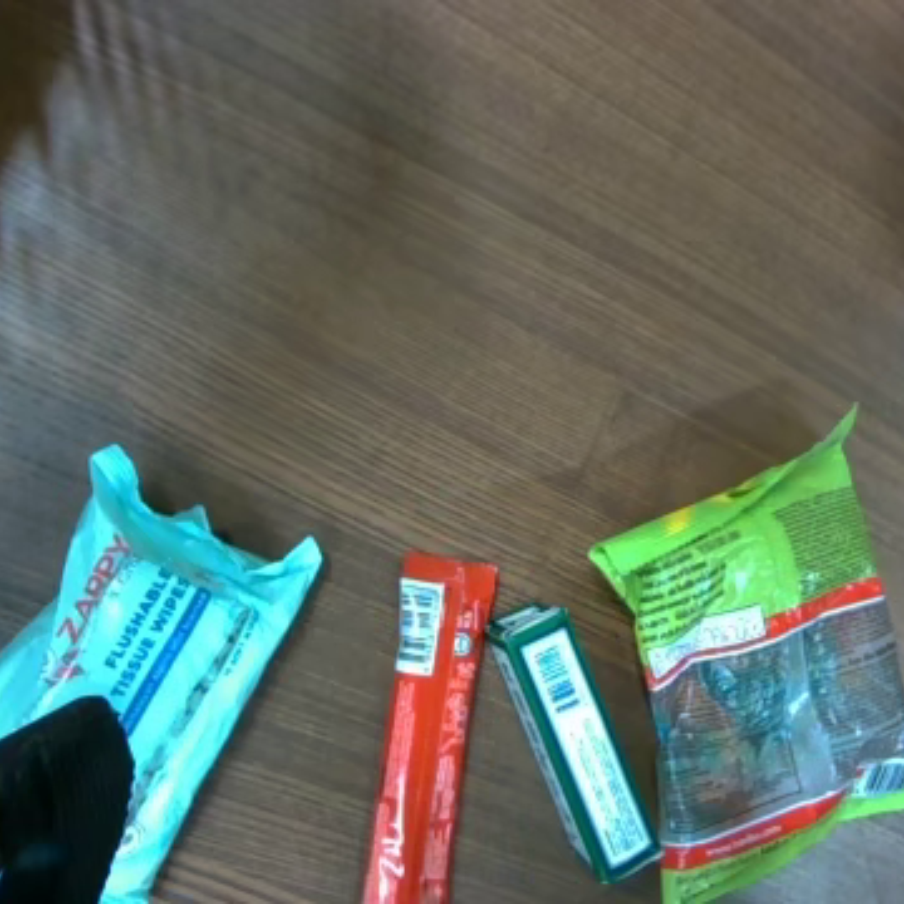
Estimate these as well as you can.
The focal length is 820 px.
How much further along its pointing direction must the tool tip go to reach the level of the bag located at (164, 624) (metres)? 0.124
Estimate how much forward motion is left before the fingertips draw level with the green snack packet located at (744, 578). Use metres. 0.181
Measure the sideways offset of the bag located at (164, 624) from the jaws. Use metres. Use signs: + is right. -0.111
